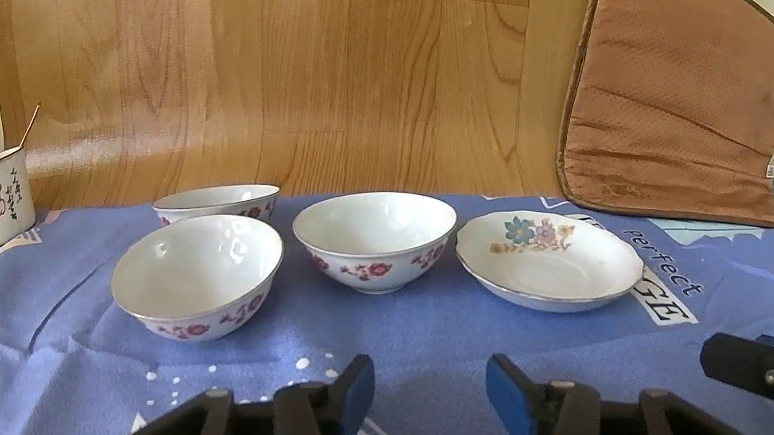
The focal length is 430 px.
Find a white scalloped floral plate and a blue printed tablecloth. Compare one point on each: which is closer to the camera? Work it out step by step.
White scalloped floral plate: at (550, 267), depth ≈ 27.0 cm
Blue printed tablecloth: at (426, 330), depth ≈ 21.2 cm
Compare the depths: 21.2 < 27.0
Closer to the camera: blue printed tablecloth
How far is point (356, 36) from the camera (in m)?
0.368
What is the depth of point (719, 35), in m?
0.370
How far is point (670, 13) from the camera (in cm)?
35.9
